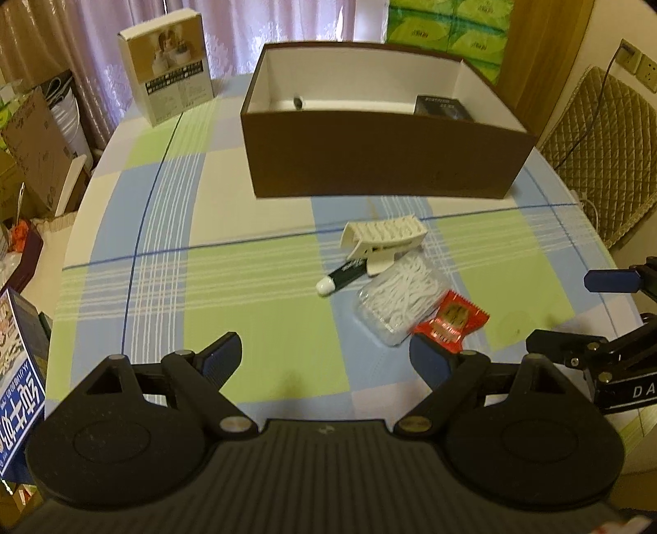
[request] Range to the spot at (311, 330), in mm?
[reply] 275
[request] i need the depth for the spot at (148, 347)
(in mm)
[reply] 256
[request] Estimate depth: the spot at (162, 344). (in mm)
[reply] 258
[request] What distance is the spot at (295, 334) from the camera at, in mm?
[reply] 273
